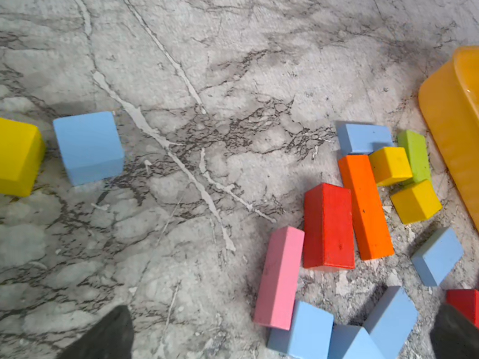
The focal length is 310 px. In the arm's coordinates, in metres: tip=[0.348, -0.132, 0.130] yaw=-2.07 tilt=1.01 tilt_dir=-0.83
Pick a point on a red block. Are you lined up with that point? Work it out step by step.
Red block: at (327, 252)
Going straight down, the gripper lands at: (189, 313)
Error right in the picture: about 0.086 m
Error up in the picture: about 0.037 m
Picture right, in the arm's axes = (cos(yaw), sin(yaw)) = (cos(-2.07), sin(-2.07)) = (-0.479, -0.878)
Picture up, in the arm's axes = (-sin(yaw), cos(yaw)) = (0.878, -0.479)
Move = error right * picture right + error up * picture up = 0.086 * (-0.479, -0.878) + 0.037 * (0.878, -0.479) = (-0.009, -0.093) m
Target = tip + move = (0.348, -0.132) + (-0.009, -0.093) = (0.339, -0.225) m
Distance to move = sqrt((-0.009)^2 + (-0.093)^2) = 0.093 m
Lined up (within 0.02 m)? 0.093 >= 0.02, so no
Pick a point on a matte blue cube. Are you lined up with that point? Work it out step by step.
Matte blue cube: at (88, 138)
Going straight down, the gripper lands at: (189, 313)
Error right in the picture: about -0.074 m
Error up in the picture: about 0.081 m
Picture right, in the arm's axes = (cos(yaw), sin(yaw)) = (cos(-2.07), sin(-2.07)) = (-0.479, -0.878)
Picture up, in the arm's axes = (-sin(yaw), cos(yaw)) = (0.878, -0.479)
Move = error right * picture right + error up * picture up = -0.074 * (-0.479, -0.878) + 0.081 * (0.878, -0.479) = (0.107, 0.026) m
Target = tip + move = (0.348, -0.132) + (0.107, 0.026) = (0.455, -0.106) m
Distance to move = sqrt(0.107^2 + 0.026^2) = 0.110 m
Lined up (within 0.02 m)? 0.110 >= 0.02, so no
